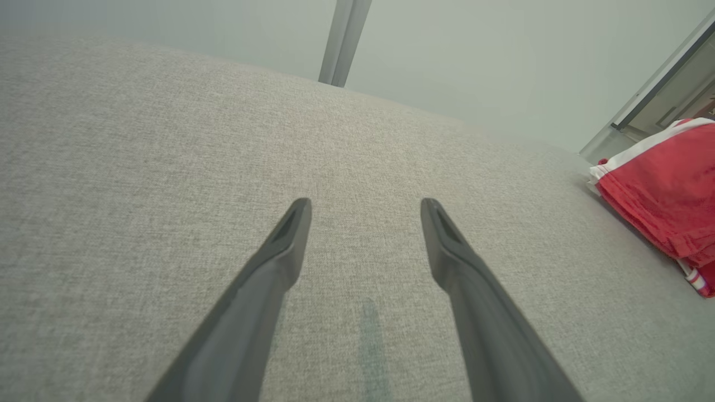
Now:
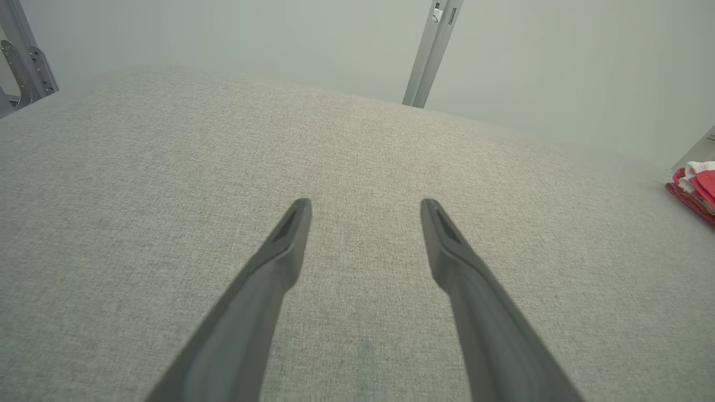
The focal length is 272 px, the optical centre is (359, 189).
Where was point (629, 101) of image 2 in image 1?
[547, 86]
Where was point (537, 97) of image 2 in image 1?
[463, 79]
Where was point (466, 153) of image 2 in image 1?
[376, 151]
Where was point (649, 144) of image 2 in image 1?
[561, 129]
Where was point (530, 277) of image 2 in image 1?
[453, 365]
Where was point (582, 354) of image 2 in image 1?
out of view
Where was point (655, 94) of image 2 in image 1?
[570, 80]
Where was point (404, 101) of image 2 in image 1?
[321, 76]
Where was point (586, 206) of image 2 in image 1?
[519, 219]
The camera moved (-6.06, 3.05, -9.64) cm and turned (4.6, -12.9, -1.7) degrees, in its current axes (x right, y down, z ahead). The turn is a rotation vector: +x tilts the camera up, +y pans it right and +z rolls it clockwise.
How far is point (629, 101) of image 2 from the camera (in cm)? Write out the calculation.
Same point in image 1: (547, 86)
Lens distortion: too large to triangulate
Estimated depth: about 75.7 cm
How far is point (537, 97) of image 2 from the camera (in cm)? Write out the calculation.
Same point in image 1: (463, 79)
Lens distortion: small
Corrected for the turn = (463, 79) rotated by (-4.6, 12.9, 1.7) degrees = (540, 96)
Parallax in x = 540 - 537 = 3 px, too small to triangulate
Estimated depth: about 76.1 cm
